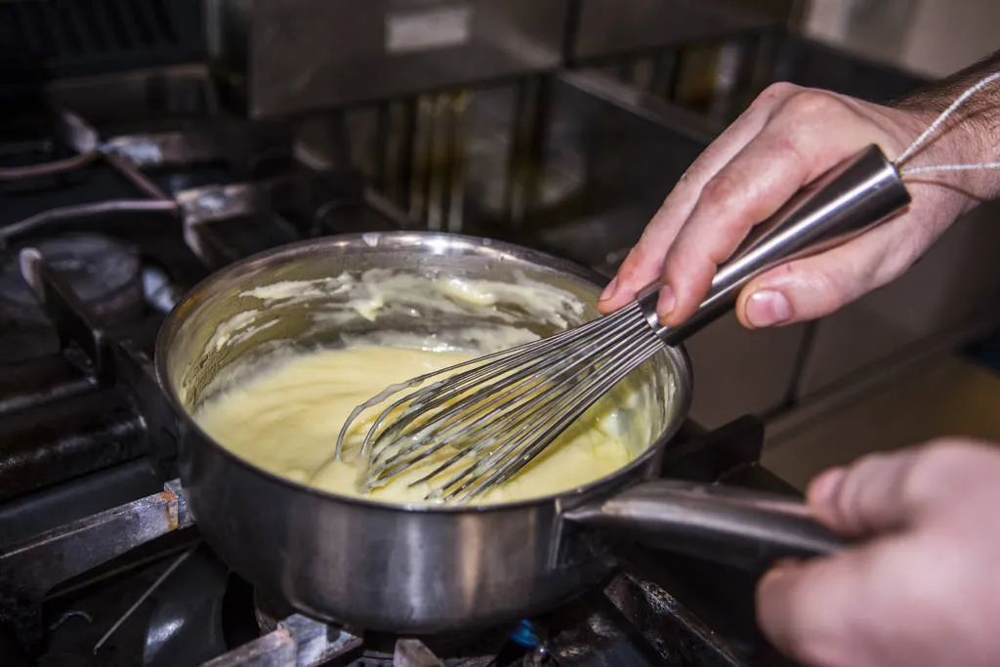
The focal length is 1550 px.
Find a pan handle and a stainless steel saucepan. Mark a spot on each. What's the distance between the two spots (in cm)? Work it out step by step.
Pan handle: at (711, 522), depth ≈ 54.2 cm
Stainless steel saucepan: at (426, 537), depth ≈ 54.6 cm
Offset in the image plane ≈ 10.0 cm
Depth offset = 54.6 − 54.2 = 0.4 cm
Total distance = √(offset in the image plane² + depth offset²) = √(10.0² + 0.4²) = 10.0 cm
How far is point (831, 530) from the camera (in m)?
0.522
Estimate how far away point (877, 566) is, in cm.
49.2
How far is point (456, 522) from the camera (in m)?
0.543
